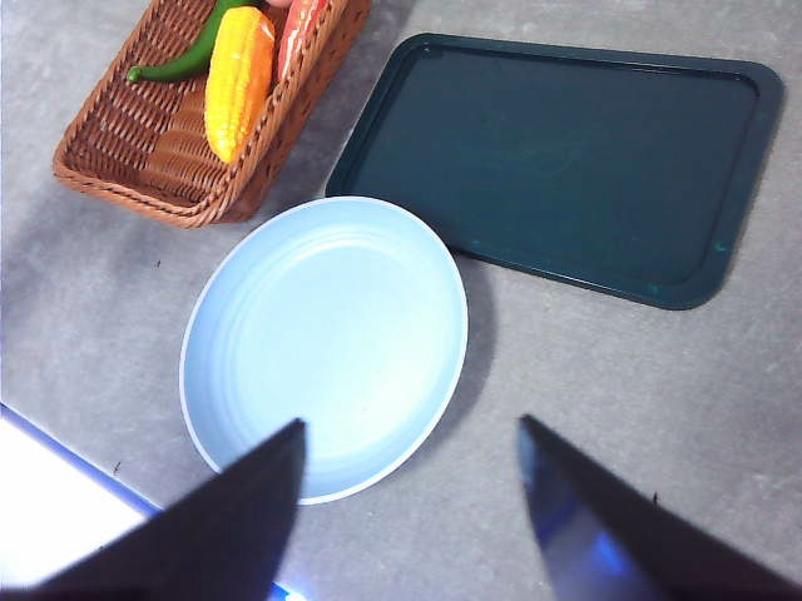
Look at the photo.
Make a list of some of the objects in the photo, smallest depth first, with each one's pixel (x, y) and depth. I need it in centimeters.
dark green tray: [632, 175]; 33.8 cm
light blue plate: [346, 317]; 37.5 cm
yellow corn: [239, 77]; 41.9 cm
green chili pepper: [196, 60]; 47.6 cm
brown wicker basket: [142, 147]; 48.7 cm

